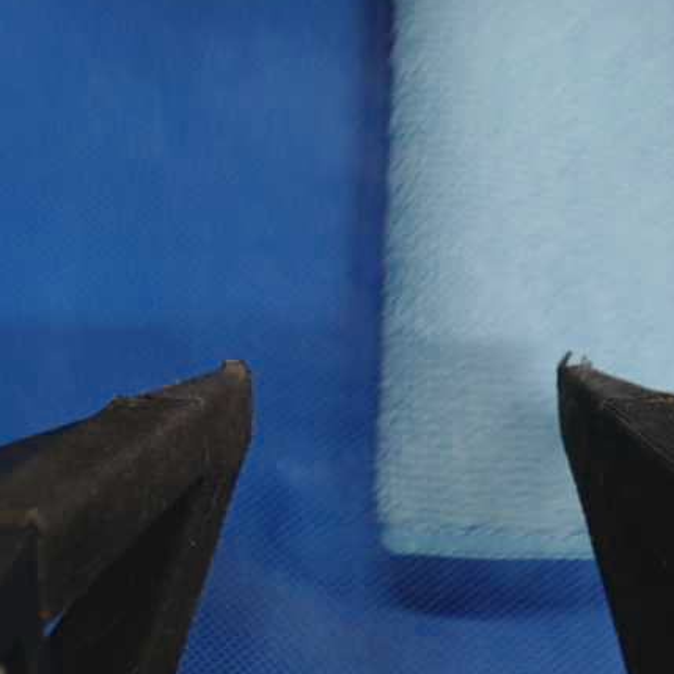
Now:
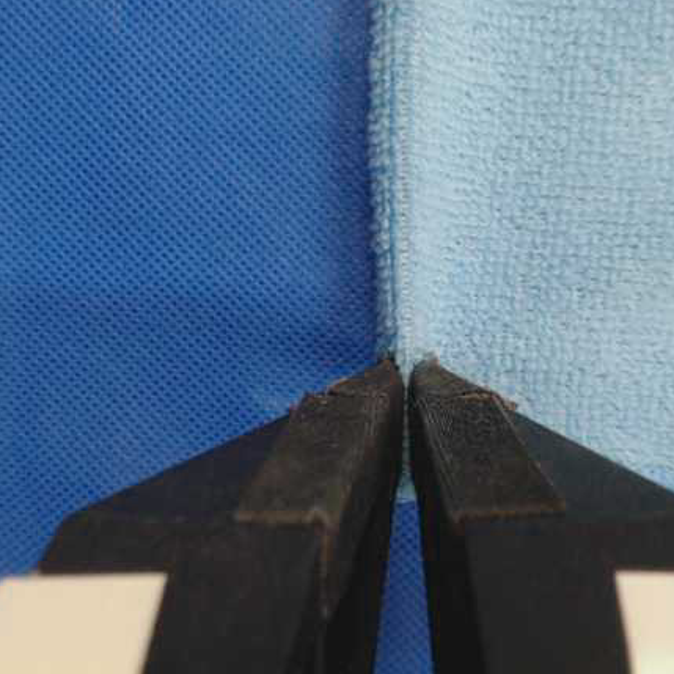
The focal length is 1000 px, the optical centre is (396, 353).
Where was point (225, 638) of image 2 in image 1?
on the gripper
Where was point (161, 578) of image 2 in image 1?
moved
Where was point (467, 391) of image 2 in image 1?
on the gripper
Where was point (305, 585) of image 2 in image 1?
on the gripper
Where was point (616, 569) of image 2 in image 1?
on the gripper
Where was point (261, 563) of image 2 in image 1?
on the gripper
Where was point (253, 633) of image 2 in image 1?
on the gripper
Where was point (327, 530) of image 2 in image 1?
on the gripper
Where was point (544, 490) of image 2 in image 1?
on the gripper
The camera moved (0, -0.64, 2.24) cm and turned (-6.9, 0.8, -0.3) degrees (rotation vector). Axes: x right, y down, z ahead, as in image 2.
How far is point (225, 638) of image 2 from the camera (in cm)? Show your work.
Match in image 1: it moves with the camera, so can't triangulate
Estimated depth ≈ 7.1 cm
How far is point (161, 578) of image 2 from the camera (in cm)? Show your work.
Match in image 1: it moved, so can't triangulate
Estimated depth ≈ 7.7 cm
